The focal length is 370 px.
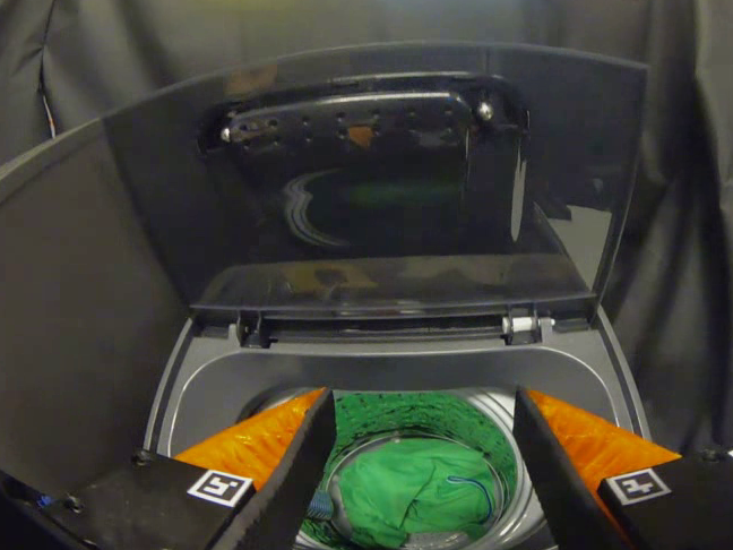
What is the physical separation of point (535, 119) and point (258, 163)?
0.540 feet

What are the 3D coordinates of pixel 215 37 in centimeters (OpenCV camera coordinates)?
(-36.3, -56.8, 59.6)

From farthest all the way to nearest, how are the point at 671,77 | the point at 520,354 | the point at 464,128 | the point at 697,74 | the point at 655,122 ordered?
the point at 655,122 → the point at 671,77 → the point at 697,74 → the point at 520,354 → the point at 464,128

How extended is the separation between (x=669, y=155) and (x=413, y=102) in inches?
33.00

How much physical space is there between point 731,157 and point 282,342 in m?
0.802

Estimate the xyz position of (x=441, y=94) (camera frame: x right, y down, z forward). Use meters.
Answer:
(0.036, -0.108, 0.169)

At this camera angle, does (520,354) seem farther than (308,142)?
Yes

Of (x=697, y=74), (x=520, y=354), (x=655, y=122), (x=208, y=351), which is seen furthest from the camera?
(x=655, y=122)

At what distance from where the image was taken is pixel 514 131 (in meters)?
0.179

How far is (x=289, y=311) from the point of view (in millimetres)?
288

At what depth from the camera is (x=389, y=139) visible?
0.190m

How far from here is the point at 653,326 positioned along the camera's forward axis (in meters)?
0.783

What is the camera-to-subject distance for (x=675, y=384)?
26.47 inches

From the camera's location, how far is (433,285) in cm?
26.1

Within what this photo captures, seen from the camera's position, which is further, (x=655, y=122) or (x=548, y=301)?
(x=655, y=122)

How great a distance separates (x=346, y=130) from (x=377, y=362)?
6.71 inches

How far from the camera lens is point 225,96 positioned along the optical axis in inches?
7.12

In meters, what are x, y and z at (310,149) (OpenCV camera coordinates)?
(-0.034, -0.081, 0.200)

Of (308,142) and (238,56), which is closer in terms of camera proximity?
(308,142)

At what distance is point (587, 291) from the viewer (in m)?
0.248

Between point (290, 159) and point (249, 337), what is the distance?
0.538ft

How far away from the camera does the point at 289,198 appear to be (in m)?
0.226

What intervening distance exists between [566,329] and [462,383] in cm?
9.3
